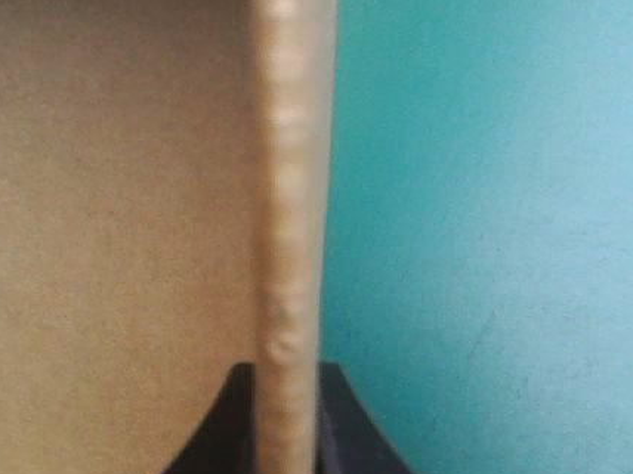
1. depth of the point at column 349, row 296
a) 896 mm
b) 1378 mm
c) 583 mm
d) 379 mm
d)
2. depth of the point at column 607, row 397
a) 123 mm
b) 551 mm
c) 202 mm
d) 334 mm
d)
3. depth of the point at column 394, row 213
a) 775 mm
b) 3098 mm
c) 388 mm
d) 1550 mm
c)
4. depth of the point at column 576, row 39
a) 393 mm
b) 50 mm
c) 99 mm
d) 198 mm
a)
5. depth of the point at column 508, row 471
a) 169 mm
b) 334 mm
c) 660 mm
b)
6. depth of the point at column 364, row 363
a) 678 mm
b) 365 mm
b)
